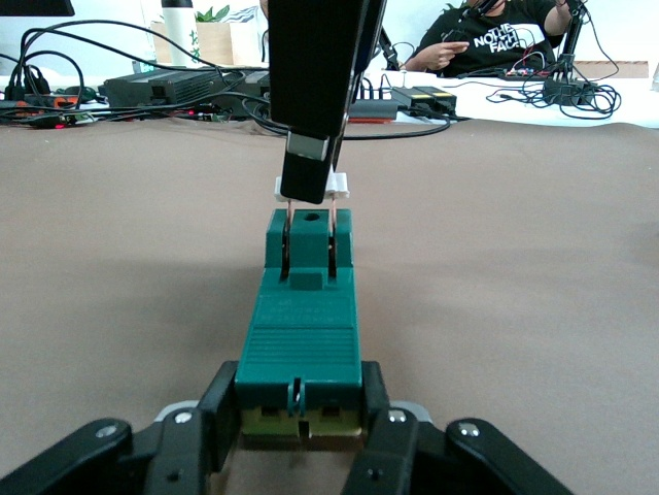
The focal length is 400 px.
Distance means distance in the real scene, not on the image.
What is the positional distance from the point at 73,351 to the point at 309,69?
0.166 m

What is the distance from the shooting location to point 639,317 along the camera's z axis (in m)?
0.206

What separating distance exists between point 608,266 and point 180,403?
255 millimetres

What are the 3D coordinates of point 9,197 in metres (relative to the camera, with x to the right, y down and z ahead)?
(-0.287, -0.048, 0.351)

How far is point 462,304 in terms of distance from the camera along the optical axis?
0.707 feet

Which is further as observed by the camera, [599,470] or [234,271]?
[234,271]

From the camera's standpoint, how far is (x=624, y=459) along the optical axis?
0.455 feet

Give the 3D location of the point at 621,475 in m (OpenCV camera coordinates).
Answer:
(0.097, 0.075, 0.134)

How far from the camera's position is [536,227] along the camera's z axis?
0.975ft

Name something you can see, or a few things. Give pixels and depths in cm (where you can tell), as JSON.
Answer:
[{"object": "seated person", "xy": [494, 41]}, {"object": "cluttered desk", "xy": [494, 93], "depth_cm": 88.9}]

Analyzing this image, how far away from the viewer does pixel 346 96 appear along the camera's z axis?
141 mm

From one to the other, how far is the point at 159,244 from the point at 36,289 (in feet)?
0.243

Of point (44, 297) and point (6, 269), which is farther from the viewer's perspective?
point (6, 269)

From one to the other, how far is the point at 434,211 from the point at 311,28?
218mm

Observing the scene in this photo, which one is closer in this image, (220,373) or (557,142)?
(220,373)

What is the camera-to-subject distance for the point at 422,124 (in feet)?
1.936

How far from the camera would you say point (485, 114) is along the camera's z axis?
673 mm

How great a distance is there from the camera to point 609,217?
12.32 inches
